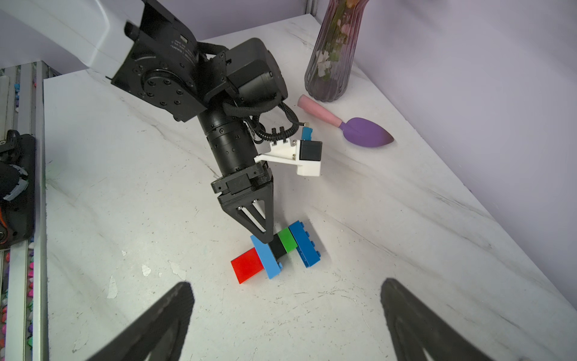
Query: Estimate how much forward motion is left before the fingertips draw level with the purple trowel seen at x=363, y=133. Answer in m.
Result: Approximately 0.366 meters.
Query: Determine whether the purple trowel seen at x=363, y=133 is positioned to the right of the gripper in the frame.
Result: yes
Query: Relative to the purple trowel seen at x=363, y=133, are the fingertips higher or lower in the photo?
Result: Lower.
